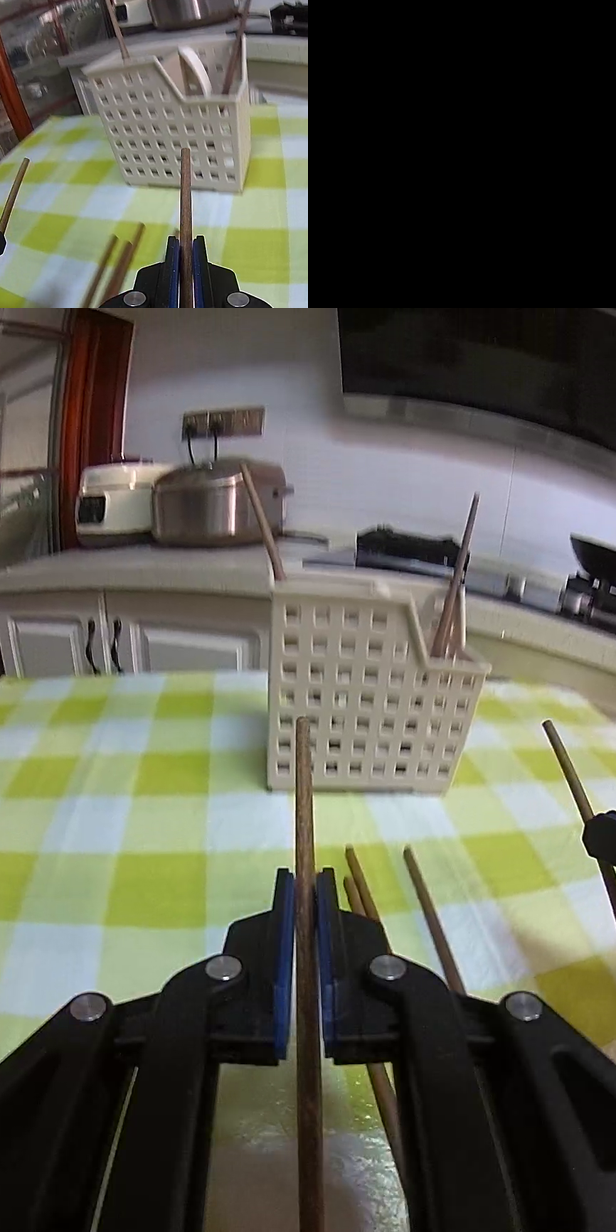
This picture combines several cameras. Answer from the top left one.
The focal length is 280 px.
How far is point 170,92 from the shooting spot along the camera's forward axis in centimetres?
23.8

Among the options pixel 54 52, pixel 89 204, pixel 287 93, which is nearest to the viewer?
pixel 89 204

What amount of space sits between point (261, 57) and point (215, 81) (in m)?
0.28

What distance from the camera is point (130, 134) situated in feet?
0.93

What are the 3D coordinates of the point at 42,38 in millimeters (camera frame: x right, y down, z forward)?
(-541, -554, 1166)

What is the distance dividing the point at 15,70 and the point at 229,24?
0.91 m

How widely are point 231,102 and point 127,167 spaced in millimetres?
144

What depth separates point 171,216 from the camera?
27.1 cm

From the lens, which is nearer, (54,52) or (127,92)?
(127,92)

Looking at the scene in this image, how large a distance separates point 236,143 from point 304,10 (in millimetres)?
591

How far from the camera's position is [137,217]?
28.0 cm

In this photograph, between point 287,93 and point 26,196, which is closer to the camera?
point 26,196

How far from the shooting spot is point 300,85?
49.5cm

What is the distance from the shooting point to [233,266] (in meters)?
0.20

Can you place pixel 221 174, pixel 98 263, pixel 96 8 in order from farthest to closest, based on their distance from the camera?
pixel 96 8 → pixel 221 174 → pixel 98 263

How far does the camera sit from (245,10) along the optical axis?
244 millimetres

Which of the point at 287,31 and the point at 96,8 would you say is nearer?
the point at 287,31

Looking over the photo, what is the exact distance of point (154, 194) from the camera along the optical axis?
30.8cm

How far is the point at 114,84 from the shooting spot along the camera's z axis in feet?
0.85

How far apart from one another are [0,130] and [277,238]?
2299 mm

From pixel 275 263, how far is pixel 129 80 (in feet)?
0.67

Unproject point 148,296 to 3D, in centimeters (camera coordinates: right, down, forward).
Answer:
(-0.2, 4.3, 7.6)

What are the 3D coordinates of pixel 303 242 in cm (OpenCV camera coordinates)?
(12.6, 7.4, 20.0)
